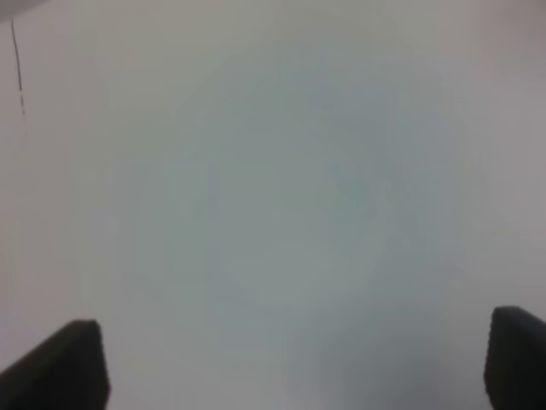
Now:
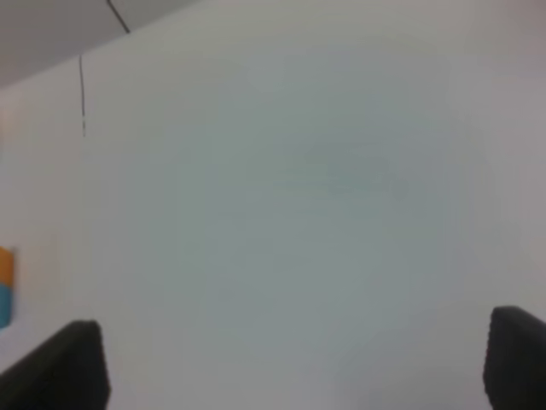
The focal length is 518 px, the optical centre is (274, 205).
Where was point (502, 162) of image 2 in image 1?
[474, 123]
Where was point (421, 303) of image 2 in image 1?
[395, 274]
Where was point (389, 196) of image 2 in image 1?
[360, 162]
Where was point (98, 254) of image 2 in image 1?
[59, 230]
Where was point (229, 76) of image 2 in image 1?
[186, 29]
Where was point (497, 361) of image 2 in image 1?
on the gripper
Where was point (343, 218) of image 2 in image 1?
[314, 186]
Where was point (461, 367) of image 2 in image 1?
[435, 337]
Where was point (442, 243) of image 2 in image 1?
[414, 210]
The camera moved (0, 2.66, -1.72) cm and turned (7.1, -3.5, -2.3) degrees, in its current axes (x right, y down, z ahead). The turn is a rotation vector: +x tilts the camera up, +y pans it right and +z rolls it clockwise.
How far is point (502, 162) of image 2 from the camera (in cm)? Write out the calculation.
Same point in image 1: (474, 123)
Lens distortion: small
Without the rotation = (474, 123) rotated by (-7.1, 3.5, 2.3) degrees = (511, 195)
Shift in y = 195 - 162 = 33 px
Pixels from centre = 195 - 205 = -10 px
Depth = (focal length * move down - pixels from centre * move ahead) / shift = (518 * 2.66 - (-10) * (-1.72)) / 33 = (1377.88 - 17.2) / 33 = 1360.68 / 33 = 41.2 cm
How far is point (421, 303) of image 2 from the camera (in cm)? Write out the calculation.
Same point in image 1: (395, 274)
Lens distortion: small
Without the rotation = (395, 274) rotated by (-7.1, 3.5, 2.3) degrees = (428, 348)
Shift in y = 348 - 303 = 45 px
Pixels from centre = 348 - 205 = 143 px
Depth = (focal length * move down - pixels from centre * move ahead) / shift = (518 * 2.66 - 143 * (-1.72)) / 45 = (1377.88 - (-245.96)) / 45 = 1623.84 / 45 = 36.1 cm
